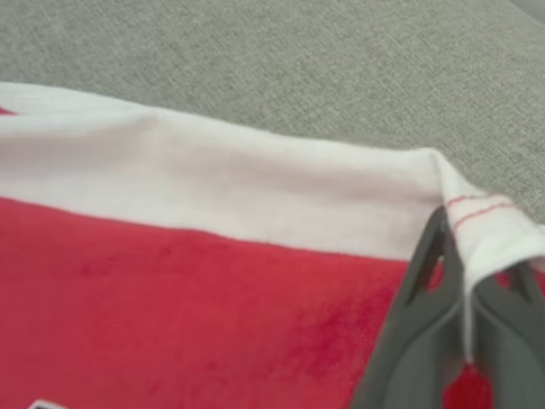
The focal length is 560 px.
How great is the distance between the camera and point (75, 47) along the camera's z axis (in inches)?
8.98

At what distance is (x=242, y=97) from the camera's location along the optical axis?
204 millimetres

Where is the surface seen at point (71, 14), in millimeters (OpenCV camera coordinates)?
(-76, -74, 240)

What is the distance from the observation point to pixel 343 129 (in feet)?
0.620

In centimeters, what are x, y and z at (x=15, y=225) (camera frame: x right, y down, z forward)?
(-6.7, 0.5, 17.6)

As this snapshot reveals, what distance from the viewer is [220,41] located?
22.3cm

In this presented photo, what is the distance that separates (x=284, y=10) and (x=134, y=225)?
11.0cm

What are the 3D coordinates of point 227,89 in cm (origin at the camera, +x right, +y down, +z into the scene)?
(-1.5, -4.1, 20.7)

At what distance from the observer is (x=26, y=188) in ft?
0.598

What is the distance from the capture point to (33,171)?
18.0 centimetres

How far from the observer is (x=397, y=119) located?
7.41 inches

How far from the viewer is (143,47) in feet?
0.736

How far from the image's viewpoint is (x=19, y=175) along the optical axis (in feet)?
0.597
